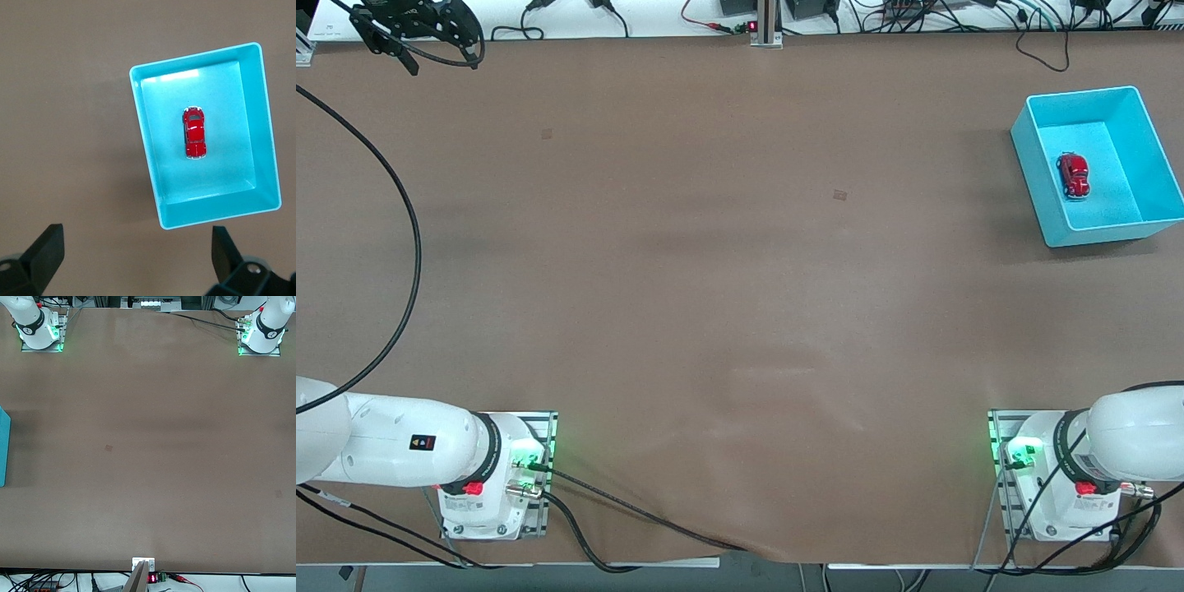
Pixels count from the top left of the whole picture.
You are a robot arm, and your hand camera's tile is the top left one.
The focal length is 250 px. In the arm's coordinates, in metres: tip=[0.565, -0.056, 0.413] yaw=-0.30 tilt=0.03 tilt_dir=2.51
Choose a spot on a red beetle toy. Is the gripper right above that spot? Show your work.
Red beetle toy: pixel (195, 132)
Where the gripper would land: (154, 147)
Offset right in the picture ≈ 0.086 m
Offset up in the picture ≈ 0.035 m
Picture right, in the arm's axes = (cos(yaw), sin(yaw)) = (cos(-0.30), sin(-0.30)) = (0.955, -0.296)
Picture up, in the arm's axes = (-sin(yaw), cos(yaw)) = (0.296, 0.955)
Move = offset right × picture right + offset up × picture up = 0.086 × (0.955, -0.296) + 0.035 × (0.296, 0.955) = (0.092, 0.008) m
Goal = tip + move = (0.565, -0.056) + (0.092, 0.008) = (0.657, -0.048) m
Length of the move = √(0.092² + 0.008²) = 0.092 m
Lined up (within 0.02 m)? 0.092 ≥ 0.02, so no
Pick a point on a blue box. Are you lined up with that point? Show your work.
Blue box: pixel (264, 139)
Where the gripper would land: (154, 147)
Offset right in the picture ≈ 0.220 m
Offset up in the picture ≈ 0.022 m
Picture right, in the arm's axes = (cos(yaw), sin(yaw)) = (cos(-0.30), sin(-0.30)) = (0.955, -0.296)
Picture up, in the arm's axes = (-sin(yaw), cos(yaw)) = (0.296, 0.955)
Move = offset right × picture right + offset up × picture up = 0.220 × (0.955, -0.296) + 0.022 × (0.296, 0.955) = (0.217, -0.044) m
Goal = tip + move = (0.565, -0.056) + (0.217, -0.044) = (0.782, -0.100) m
Length of the move = √(0.217² + (-0.044)²) = 0.221 m
Lined up (within 0.02 m)? 0.221 ≥ 0.02, so no
